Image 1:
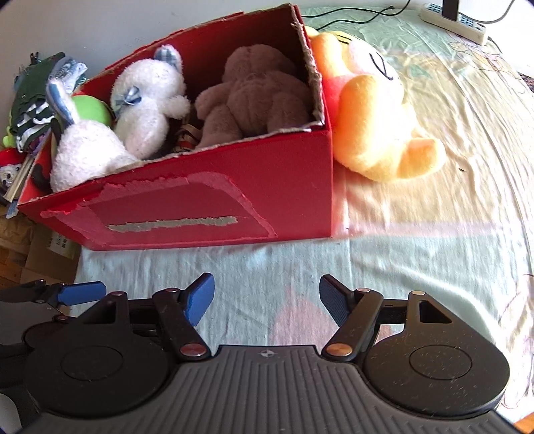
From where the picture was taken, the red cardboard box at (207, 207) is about 153 millimeters away.
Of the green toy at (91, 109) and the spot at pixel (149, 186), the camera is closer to the spot at pixel (149, 186).
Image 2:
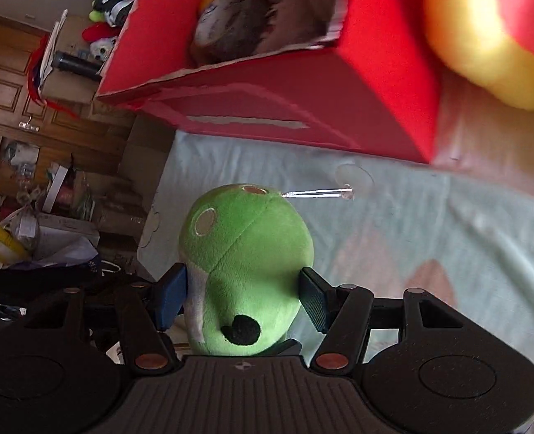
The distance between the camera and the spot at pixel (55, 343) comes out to 53 millimeters.
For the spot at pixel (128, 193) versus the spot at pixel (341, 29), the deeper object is the spot at pixel (128, 193).
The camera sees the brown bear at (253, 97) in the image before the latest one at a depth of 177 millimeters.
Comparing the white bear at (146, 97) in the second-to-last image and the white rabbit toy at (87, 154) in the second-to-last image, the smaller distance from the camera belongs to the white rabbit toy.
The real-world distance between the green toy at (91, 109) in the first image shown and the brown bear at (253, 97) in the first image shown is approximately 172 millimeters.
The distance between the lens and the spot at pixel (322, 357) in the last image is 61 millimeters.
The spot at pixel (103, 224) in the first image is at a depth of 172 millimeters.
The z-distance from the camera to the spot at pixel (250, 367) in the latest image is 57 millimeters.
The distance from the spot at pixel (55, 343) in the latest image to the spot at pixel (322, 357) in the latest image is 59 millimeters.
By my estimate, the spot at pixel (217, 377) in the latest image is 53 millimeters from the camera.
